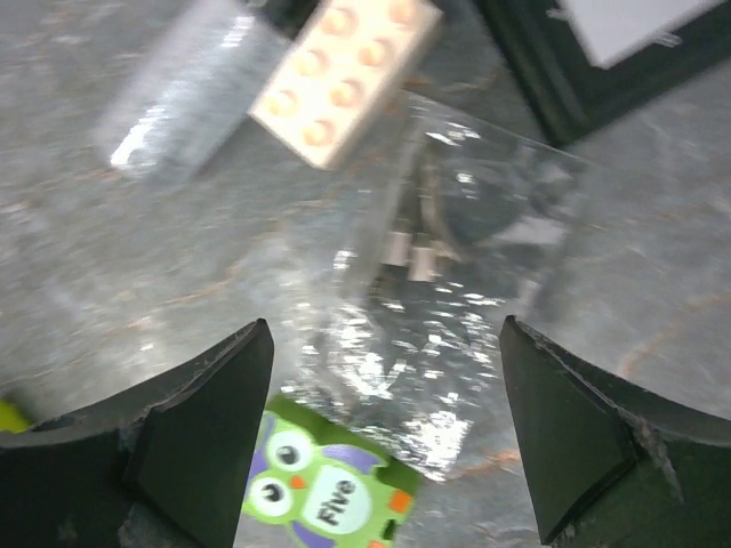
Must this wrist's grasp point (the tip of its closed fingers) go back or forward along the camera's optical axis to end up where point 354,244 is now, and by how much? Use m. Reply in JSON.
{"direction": "forward", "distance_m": 0.044}

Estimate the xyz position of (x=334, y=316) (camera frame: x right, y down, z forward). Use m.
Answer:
(-0.012, 0.017, 0.200)

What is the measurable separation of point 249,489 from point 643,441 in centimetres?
17.4

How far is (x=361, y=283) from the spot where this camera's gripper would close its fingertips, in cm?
4.8

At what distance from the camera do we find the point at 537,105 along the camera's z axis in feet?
0.556

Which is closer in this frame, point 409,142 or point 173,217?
point 409,142

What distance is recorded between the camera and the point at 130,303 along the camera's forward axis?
220 millimetres

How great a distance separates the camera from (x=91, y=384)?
0.760ft

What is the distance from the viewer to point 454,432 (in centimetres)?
19.6

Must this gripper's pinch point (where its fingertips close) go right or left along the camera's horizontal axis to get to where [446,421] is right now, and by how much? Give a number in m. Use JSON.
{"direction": "right", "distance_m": 0.026}

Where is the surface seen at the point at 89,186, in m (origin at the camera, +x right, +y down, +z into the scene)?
(-0.116, -0.037, 0.214)

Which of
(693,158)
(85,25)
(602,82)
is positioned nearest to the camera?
(602,82)

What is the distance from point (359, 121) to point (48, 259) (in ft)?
0.511

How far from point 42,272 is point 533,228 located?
21.2cm

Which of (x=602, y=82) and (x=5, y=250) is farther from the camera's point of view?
(x=5, y=250)

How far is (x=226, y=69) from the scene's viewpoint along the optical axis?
161mm

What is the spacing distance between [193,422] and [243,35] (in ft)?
0.398

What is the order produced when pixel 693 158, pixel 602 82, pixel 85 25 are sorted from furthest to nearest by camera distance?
pixel 85 25 → pixel 693 158 → pixel 602 82

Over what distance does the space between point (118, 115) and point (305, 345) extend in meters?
0.107

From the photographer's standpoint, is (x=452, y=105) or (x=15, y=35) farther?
(x=15, y=35)

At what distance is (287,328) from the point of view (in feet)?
0.674

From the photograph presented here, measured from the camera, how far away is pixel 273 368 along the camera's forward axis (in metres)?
0.210

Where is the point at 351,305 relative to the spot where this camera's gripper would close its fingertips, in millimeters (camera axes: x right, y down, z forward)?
(-12, -5, 48)

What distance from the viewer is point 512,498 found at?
0.197m

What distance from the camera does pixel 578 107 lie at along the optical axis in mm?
134

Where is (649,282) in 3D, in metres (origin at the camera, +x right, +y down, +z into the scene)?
(0.103, 0.003, 0.172)

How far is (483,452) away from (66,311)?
0.193 metres
